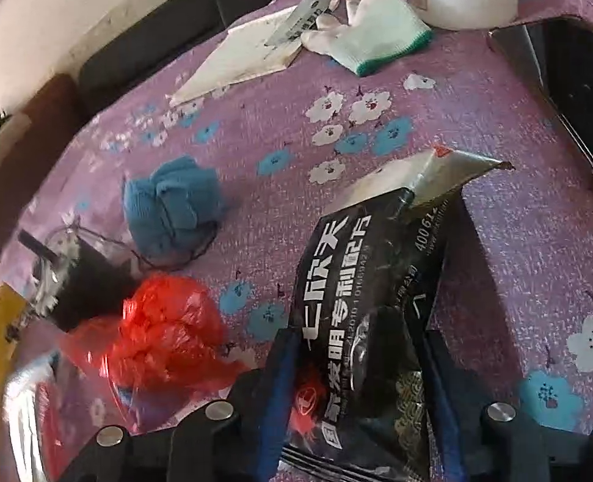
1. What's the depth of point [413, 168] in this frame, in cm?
11.1cm
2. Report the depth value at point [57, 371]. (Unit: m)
0.226m
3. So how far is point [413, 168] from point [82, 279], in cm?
18.0cm
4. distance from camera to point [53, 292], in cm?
18.1cm
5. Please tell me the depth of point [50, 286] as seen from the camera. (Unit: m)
0.184m
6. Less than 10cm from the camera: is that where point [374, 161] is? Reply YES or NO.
NO
